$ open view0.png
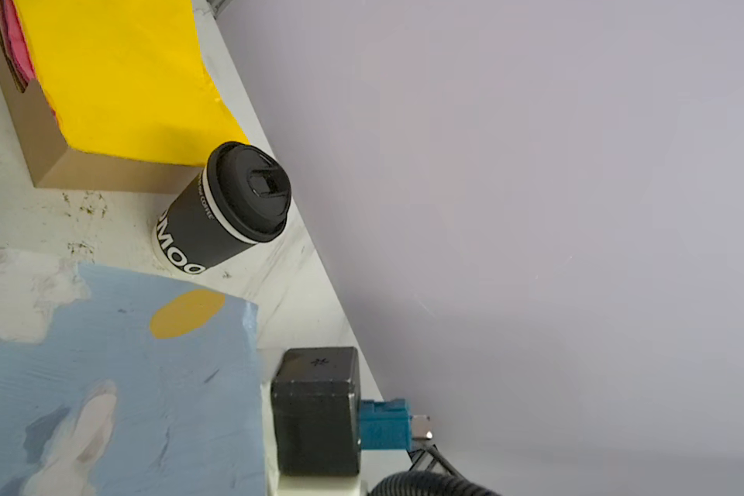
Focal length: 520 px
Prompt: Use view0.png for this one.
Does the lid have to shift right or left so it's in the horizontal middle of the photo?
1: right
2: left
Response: 1

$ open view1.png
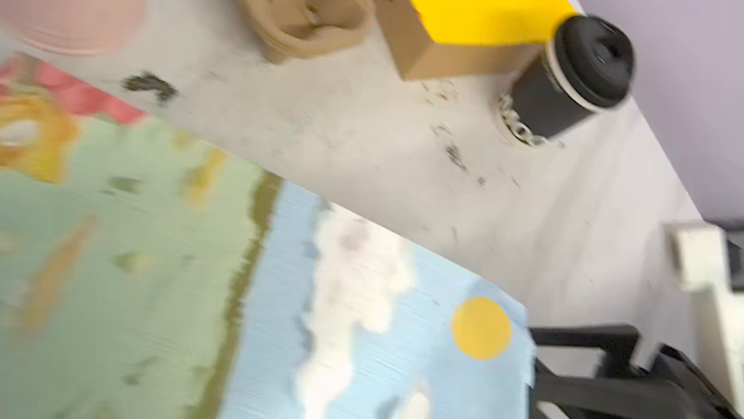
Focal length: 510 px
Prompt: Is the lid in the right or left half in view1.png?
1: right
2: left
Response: 1

